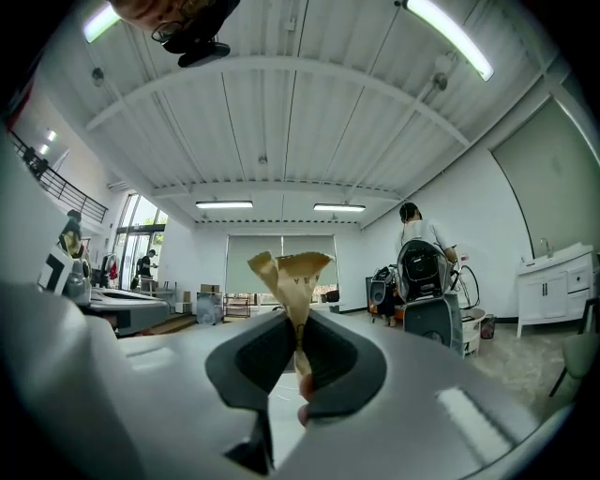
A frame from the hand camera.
distance camera to pixel <191, 265> - 3.8 m
deeper object, pixel <362, 127> vs pixel <336, 225> - Pixel <336, 225>
Distance (pixel <234, 262>, pixel <191, 265>) - 1.4 m
pixel <184, 229> distance to camera - 4.0 m
pixel <266, 123> depth value - 1.4 m
